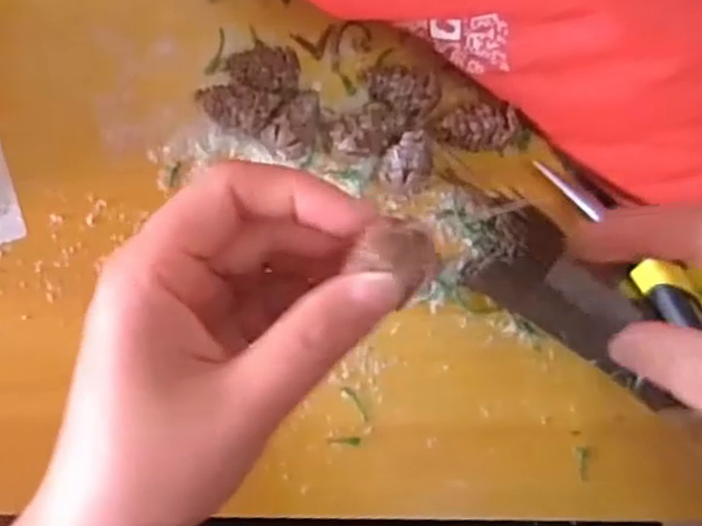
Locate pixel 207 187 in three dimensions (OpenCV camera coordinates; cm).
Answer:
(-3.8, -2.0, 20.7)

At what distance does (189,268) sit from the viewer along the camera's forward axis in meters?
0.208

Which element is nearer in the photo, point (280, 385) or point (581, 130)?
point (280, 385)

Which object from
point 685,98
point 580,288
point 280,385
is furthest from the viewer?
point 580,288

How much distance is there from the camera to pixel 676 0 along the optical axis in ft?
1.055

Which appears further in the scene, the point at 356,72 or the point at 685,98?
the point at 356,72

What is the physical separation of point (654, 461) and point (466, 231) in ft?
0.433

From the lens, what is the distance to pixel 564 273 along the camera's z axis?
0.382m

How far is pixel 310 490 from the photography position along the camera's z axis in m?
0.367

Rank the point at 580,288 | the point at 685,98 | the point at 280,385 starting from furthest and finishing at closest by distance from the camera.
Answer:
the point at 580,288 → the point at 685,98 → the point at 280,385

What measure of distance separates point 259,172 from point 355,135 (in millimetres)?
176

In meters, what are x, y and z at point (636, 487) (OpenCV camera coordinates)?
(0.125, 0.102, 0.387)

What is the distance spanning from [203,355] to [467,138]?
225 millimetres

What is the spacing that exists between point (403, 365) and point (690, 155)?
0.149 meters

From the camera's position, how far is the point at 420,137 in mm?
391

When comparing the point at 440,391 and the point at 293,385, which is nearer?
the point at 293,385

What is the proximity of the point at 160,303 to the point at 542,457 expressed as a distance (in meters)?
0.245

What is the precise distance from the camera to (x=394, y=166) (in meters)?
0.386

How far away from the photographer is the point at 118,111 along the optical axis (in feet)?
1.279

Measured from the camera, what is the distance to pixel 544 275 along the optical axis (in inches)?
15.06

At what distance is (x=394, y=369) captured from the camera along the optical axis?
386 millimetres

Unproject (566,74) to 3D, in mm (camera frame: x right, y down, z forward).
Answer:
(84, -75, 350)

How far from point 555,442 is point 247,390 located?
231 mm
